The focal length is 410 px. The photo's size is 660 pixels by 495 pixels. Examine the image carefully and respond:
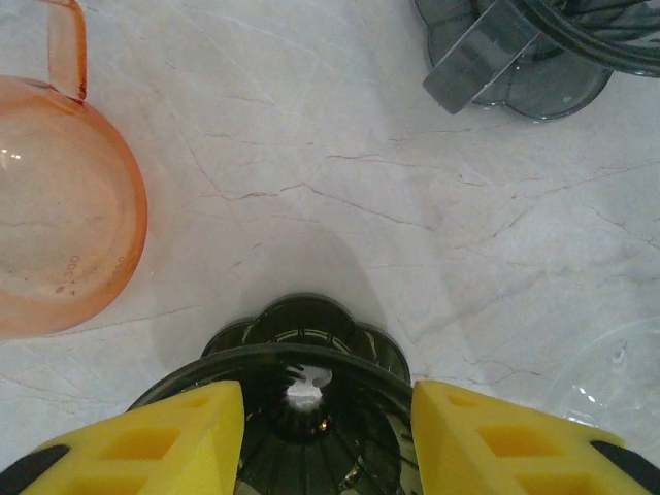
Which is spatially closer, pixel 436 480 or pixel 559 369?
pixel 436 480

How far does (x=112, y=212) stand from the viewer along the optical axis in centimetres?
17.9

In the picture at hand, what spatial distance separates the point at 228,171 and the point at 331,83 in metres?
0.058

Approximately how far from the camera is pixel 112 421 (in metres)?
0.070

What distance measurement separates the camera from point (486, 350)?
18.3cm

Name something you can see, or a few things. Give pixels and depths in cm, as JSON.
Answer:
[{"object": "dark ribbed dripper", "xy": [307, 356], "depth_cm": 10.5}, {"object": "orange cup", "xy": [57, 206], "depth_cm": 17.9}]

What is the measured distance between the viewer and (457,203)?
176 mm

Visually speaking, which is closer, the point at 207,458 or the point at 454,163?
the point at 207,458

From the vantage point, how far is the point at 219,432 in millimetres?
73

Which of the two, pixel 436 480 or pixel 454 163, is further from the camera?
pixel 454 163

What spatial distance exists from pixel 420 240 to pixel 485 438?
0.383 ft

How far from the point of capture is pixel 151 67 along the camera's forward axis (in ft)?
0.564

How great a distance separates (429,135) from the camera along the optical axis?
0.569 feet

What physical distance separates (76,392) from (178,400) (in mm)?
145

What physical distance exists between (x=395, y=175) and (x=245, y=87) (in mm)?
74

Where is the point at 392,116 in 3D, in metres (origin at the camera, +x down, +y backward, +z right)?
(-0.057, -0.173, 0.029)

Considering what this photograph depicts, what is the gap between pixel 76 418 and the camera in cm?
18.9

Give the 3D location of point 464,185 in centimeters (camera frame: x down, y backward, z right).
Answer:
(-2.8, -17.6, 6.1)
